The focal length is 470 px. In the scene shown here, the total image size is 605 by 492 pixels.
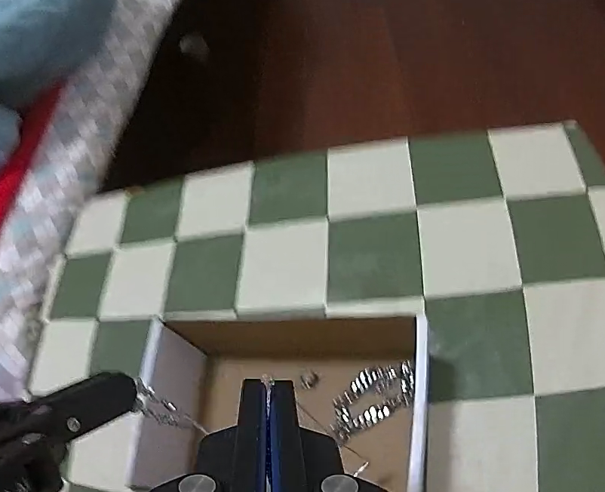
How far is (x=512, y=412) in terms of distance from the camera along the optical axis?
0.908ft

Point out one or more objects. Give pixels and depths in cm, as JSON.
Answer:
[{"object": "box", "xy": [293, 332], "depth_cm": 30.0}]

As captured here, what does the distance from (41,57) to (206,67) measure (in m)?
0.92

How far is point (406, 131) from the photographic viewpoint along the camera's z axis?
1.03 meters

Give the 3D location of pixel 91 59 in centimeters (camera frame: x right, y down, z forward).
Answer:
(-35.7, -32.9, 70.0)

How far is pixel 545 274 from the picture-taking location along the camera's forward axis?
317mm

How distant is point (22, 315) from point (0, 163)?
0.751 ft

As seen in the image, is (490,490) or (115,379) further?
(490,490)

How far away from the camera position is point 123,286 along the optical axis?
17.01 inches

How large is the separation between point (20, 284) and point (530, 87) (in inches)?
44.10

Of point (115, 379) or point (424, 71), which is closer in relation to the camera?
point (115, 379)

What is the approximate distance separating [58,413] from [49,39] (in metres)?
0.58

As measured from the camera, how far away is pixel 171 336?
1.051ft

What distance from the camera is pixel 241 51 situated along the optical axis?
1.39 metres

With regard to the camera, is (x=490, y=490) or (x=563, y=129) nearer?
(x=490, y=490)

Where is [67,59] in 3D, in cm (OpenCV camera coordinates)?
(-36.1, -29.9, 62.2)

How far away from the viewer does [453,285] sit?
336 millimetres

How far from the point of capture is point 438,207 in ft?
1.23
